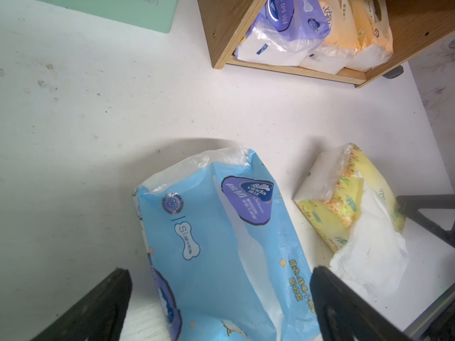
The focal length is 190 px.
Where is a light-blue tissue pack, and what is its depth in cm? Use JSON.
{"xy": [230, 268], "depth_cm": 12.0}
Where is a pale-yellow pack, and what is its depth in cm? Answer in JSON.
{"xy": [328, 195], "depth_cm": 19.7}
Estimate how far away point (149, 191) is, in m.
0.122
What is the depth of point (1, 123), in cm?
12.7
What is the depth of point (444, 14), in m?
0.267
